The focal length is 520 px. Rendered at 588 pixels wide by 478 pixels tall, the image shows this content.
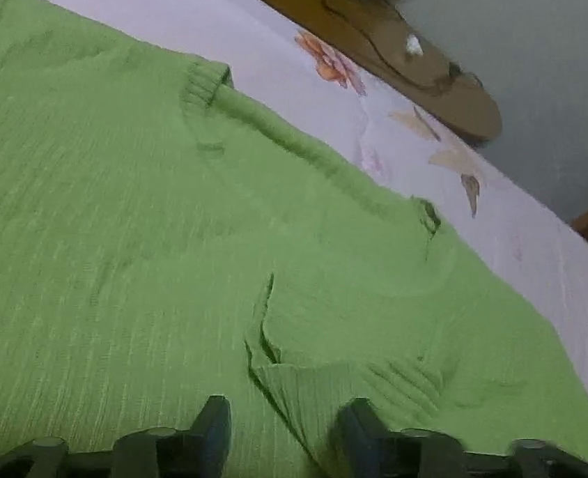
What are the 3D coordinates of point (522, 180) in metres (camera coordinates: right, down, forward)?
(0.572, -0.154, 1.222)

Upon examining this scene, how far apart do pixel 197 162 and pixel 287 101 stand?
0.103 m

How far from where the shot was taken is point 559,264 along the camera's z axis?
1.431ft

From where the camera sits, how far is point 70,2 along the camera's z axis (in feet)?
0.720

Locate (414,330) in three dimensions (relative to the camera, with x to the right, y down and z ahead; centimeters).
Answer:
(5.3, 4.0, 22.2)

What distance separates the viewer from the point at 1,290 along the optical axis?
120 mm

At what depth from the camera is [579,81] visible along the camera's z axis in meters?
1.030

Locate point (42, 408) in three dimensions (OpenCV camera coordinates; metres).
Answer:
(-0.060, 0.039, 0.109)

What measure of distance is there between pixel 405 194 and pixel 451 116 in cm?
53.5

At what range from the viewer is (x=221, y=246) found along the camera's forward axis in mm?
181

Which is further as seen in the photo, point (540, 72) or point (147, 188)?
point (540, 72)

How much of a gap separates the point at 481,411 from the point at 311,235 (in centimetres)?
11.0

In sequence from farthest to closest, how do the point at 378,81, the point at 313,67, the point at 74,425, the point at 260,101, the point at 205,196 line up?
the point at 378,81
the point at 313,67
the point at 260,101
the point at 205,196
the point at 74,425

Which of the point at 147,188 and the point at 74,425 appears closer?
the point at 74,425

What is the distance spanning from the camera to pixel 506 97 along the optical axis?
42.88 inches

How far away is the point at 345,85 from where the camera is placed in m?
0.354

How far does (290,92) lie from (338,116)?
0.123 feet

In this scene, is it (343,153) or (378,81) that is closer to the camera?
(343,153)

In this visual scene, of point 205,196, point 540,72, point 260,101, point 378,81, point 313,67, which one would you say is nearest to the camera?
point 205,196

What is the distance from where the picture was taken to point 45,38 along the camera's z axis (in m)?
0.189

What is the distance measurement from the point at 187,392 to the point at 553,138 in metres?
1.226

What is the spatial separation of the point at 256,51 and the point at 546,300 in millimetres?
276

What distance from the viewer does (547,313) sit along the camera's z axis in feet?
1.155
